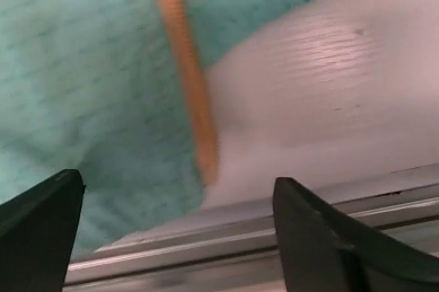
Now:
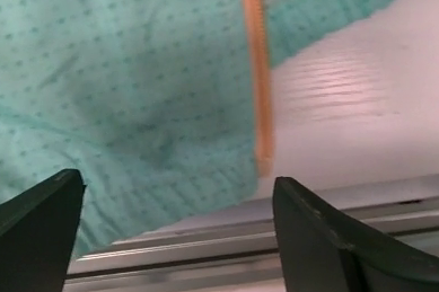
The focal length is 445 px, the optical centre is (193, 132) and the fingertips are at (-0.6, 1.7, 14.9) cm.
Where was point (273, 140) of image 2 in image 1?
[218, 146]
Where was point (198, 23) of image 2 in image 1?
[104, 25]
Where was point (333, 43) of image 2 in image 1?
[275, 33]
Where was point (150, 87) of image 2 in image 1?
[60, 102]
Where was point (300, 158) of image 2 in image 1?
[257, 162]
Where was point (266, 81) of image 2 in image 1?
[198, 83]
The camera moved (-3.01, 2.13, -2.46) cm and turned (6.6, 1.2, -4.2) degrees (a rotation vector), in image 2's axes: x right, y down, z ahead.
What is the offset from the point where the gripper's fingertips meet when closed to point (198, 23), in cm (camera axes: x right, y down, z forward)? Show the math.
Same point in image 1: (104, 25)
Lens distortion: small
Corrected for the turn = (104, 25) rotated by (-6.6, -1.2, 4.2) degrees = (102, 71)
Disparity in x = 102 - 198 = -96 px
Pixels from centre = 102 - 193 = -91 px
Depth = (focal length * move right - pixels from centre * move ahead) / disparity = (445 * (-3.01) - (-91) * (-2.46)) / (-96) = (-1339.45 - 223.86) / (-96) = -1563.31 / (-96) = 16.3 cm
Right of the camera = (x - centre x) * depth / focal length = (198 - 193) * 16.3 / 445 = 0.2 cm
Down from the camera = (y - centre y) * depth / focal length = (23 - 132) * 16.3 / 445 = -4.0 cm
From the fingertips = (right, down, depth) - fingertips = (0.2, -4.0, 16.3) - (-0.6, 1.7, 14.9) = (0.8, -5.7, 1.4) cm
If I closed now, would that point be between the fingertips? no
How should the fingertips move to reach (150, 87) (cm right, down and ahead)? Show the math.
Same point in image 1: (60, 102)
Lens distortion: small
Corrected for the turn = (60, 102) rotated by (-6.6, -1.2, 4.2) degrees = (51, 143)
Disparity in x = 51 - 150 = -99 px
Pixels from centre = 51 - 193 = -142 px
Depth = (focal length * move right - pixels from centre * move ahead) / disparity = (445 * (-3.01) - (-142) * (-2.46)) / (-99) = (-1339.45 - 349.32) / (-99) = -1688.77 / (-99) = 17.1 cm
Right of the camera = (x - centre x) * depth / focal length = (150 - 193) * 17.1 / 445 = -1.7 cm
Down from the camera = (y - centre y) * depth / focal length = (87 - 132) * 17.1 / 445 = -1.7 cm
From the fingertips = (right, down, depth) - fingertips = (-1.7, -1.7, 17.1) - (-0.6, 1.7, 14.9) = (-1.1, -3.4, 2.2) cm
If I closed now, would that point be between the fingertips? no
